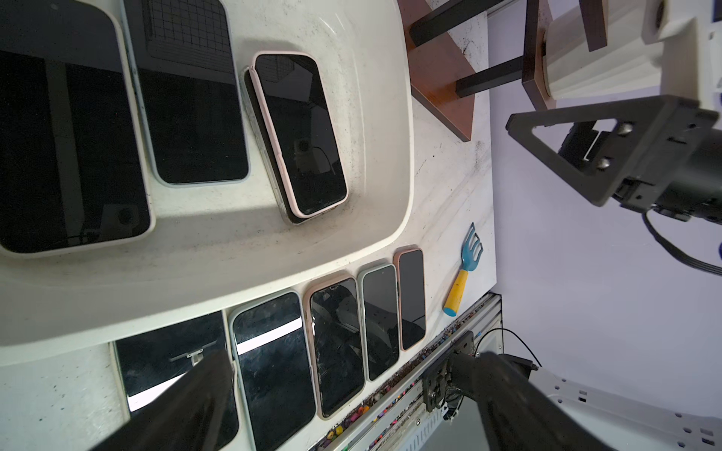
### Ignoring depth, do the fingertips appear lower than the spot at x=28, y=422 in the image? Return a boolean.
False

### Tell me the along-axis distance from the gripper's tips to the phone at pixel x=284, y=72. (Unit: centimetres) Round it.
24 centimetres

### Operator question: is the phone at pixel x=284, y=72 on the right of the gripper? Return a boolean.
False

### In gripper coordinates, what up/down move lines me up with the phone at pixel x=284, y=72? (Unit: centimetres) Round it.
10 centimetres up

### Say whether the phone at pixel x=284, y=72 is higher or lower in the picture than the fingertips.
Higher

